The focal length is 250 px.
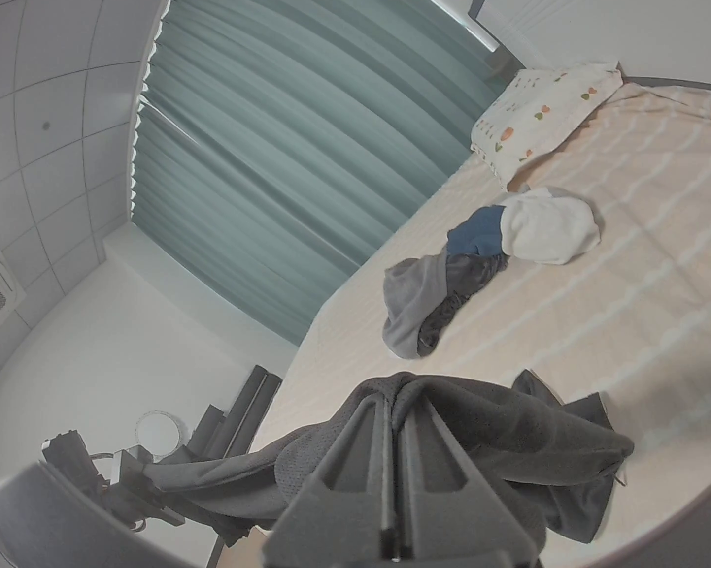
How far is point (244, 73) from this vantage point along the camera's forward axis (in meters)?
1.314

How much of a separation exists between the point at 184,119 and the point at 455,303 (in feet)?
7.847

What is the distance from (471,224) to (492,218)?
0.063 m

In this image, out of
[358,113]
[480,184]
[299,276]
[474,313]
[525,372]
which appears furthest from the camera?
[299,276]

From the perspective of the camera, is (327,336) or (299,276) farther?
(299,276)

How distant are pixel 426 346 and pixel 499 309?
0.542ft

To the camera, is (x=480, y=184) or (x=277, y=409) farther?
(x=277, y=409)

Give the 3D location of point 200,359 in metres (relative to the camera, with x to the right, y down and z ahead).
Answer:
(-1.793, 0.882, 2.703)

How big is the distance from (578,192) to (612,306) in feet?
0.827

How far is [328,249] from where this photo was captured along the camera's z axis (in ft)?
6.815

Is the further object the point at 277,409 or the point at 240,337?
the point at 240,337

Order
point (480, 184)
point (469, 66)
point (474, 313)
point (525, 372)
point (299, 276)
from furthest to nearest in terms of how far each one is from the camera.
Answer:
point (299, 276) → point (469, 66) → point (480, 184) → point (474, 313) → point (525, 372)

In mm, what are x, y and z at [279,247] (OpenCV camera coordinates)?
(-673, -310, 2218)

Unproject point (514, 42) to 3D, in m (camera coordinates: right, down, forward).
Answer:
(0.558, -0.880, 0.570)

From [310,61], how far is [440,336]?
165.1 cm

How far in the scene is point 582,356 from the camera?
0.222 meters

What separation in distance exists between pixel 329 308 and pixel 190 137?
181.1cm

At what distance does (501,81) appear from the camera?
99.0 cm

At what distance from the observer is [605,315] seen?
0.216 meters

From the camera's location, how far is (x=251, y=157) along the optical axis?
1.718m

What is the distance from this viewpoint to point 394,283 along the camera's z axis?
55.3cm

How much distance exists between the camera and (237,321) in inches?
116.97

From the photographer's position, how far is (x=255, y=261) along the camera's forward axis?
7.949ft
